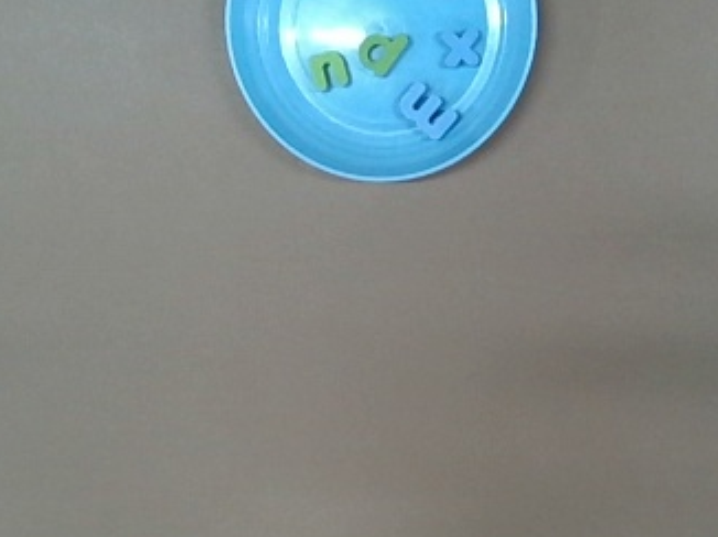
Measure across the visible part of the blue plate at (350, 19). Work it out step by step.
Real size ~ 19.8 cm
Endpoints: (225, 19), (536, 19)
Size in the image = 536 - 225 = 311 px
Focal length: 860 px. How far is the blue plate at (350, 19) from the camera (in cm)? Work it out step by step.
Distance from the camera = focal length * real size / size in the image = 860 * 19.8 / 311 = 54.8 cm
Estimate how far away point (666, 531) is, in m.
0.625
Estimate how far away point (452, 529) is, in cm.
63.1
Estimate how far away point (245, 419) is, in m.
0.622
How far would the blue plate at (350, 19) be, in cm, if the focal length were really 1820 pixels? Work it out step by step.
Distance from the camera = focal length * real size / size in the image = 1820 * 19.8 / 311 = 115.9 cm
